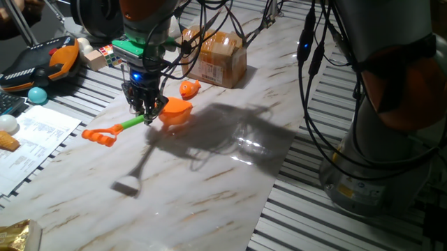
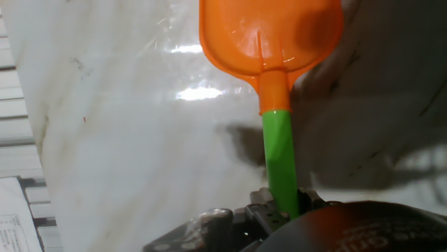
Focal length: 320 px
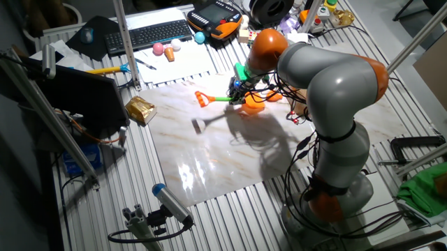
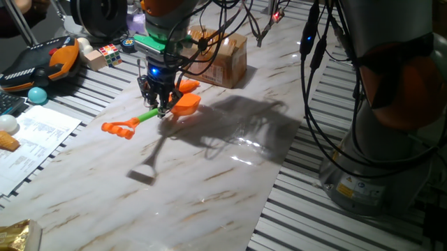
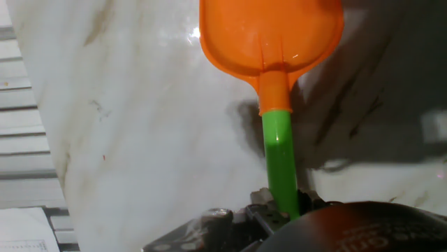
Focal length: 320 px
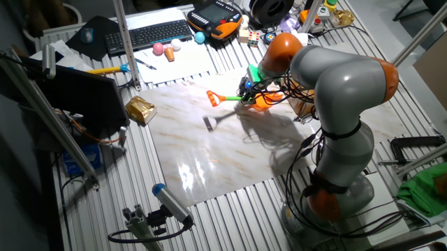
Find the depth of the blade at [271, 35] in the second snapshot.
19.2 centimeters.

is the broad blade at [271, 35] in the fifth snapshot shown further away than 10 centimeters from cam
Yep.

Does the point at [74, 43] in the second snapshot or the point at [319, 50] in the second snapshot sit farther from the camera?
The point at [74, 43] in the second snapshot.

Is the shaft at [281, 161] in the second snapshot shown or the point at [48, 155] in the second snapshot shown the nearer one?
The shaft at [281, 161] in the second snapshot shown.

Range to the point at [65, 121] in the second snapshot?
30.3 centimeters.

